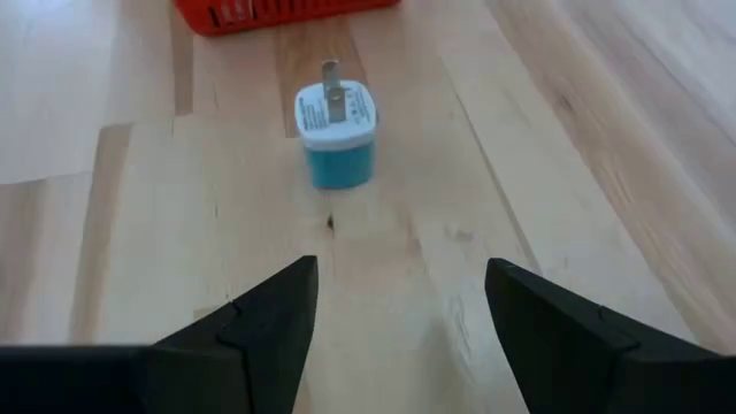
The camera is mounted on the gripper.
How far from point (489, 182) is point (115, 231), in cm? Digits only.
16.0

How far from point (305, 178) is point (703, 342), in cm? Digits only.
16.5

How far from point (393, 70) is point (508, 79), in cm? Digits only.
6.2

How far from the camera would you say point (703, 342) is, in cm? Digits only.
13.5

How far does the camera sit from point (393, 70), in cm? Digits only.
20.1

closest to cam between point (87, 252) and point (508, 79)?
point (87, 252)

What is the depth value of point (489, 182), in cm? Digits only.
16.7

